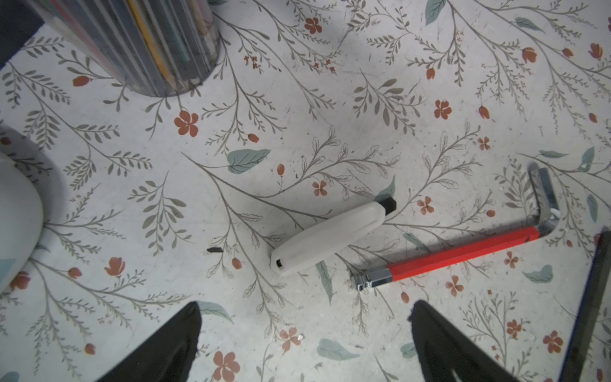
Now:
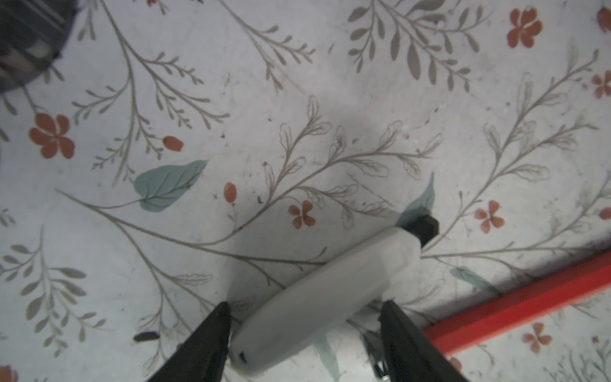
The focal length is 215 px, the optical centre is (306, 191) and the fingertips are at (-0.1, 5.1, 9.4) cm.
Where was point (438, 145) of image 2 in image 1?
[397, 161]
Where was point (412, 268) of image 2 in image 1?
[380, 224]
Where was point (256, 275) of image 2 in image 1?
[288, 220]
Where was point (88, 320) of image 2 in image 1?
[180, 234]
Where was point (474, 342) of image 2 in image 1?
[415, 276]
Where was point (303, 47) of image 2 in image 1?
[330, 101]
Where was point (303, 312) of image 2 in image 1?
[317, 239]
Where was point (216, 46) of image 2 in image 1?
[285, 93]
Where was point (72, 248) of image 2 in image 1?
[182, 187]
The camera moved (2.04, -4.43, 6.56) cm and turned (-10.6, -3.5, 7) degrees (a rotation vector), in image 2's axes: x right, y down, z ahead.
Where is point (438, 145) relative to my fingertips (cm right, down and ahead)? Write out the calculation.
In image 1: (397, 161)
Lens distortion: small
With the camera's turn undone = (397, 161) rotated by (10.6, 3.5, -7) degrees = (411, 105)
Parallax in y = 105 − 145 = -40 px
Pixels from centre = 105 − 191 = -86 px
Depth = (focal length × move down − pixels from centre × move ahead) / parallax = (215 × (-4.43) − (-86) × 6.56) / (-40) = (-952.45 − (-564.16)) / (-40) = -388.29 / (-40) = 9.7 cm
Right of the camera ≈ 6.0 cm
Down from the camera ≈ -1.9 cm
Offset = (right, down, depth) − fingertips = (6.0, -1.9, 9.7) − (-0.1, 5.1, 9.4) = (6.1, -7.0, 0.3) cm
Between the fingers? no
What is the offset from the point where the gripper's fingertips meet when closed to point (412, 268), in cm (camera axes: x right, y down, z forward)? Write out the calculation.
In image 1: (380, 224)
Lens distortion: small
With the camera's turn undone = (380, 224) rotated by (10.6, 3.5, -7) degrees = (396, 174)
Parallax in y = 174 − 268 = -94 px
Pixels from centre = 174 − 191 = -17 px
Depth = (focal length × move down − pixels from centre × move ahead) / parallax = (215 × (-4.43) − (-17) × 6.56) / (-94) = (-952.45 − (-111.52)) / (-94) = -840.93 / (-94) = 8.9 cm
Right of the camera ≈ 4.5 cm
Down from the camera ≈ 3.0 cm
Offset = (right, down, depth) − fingertips = (4.5, 3.0, 8.9) − (-0.1, 5.1, 9.4) = (4.6, -2.1, -0.5) cm
Between the fingers? no
